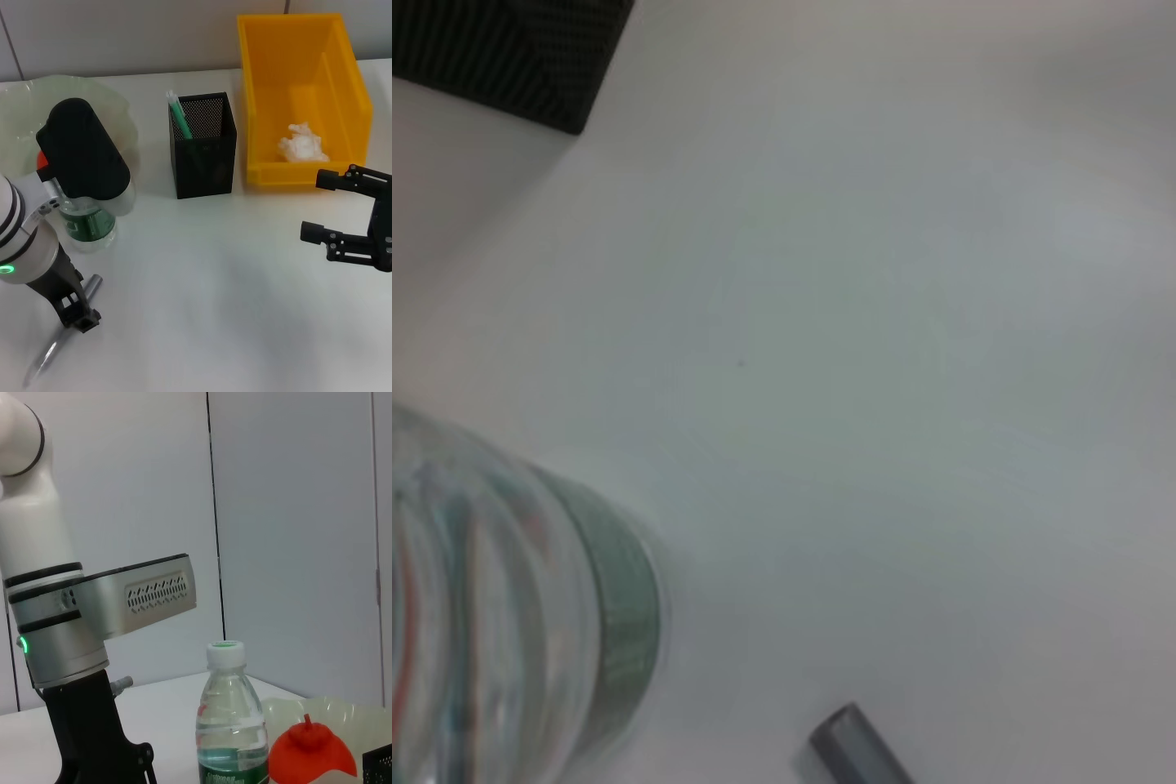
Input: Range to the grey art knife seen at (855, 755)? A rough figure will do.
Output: about 8 inches
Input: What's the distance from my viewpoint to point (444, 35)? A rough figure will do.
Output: about 8 inches
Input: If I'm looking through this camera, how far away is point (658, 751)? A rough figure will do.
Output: about 8 inches
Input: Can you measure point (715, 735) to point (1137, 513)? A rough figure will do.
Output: about 4 inches
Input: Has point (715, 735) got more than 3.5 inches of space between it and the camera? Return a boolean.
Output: true
